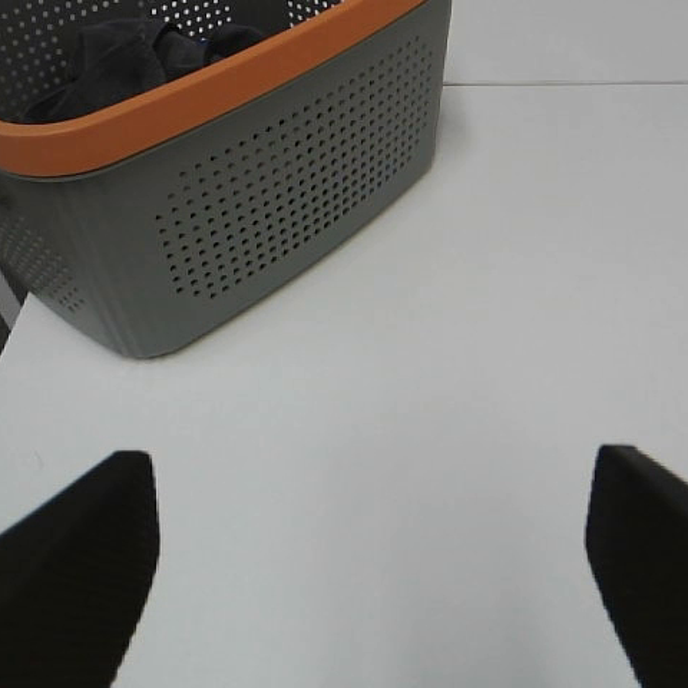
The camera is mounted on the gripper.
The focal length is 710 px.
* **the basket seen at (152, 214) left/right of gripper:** left
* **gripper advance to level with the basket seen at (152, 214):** 29 cm
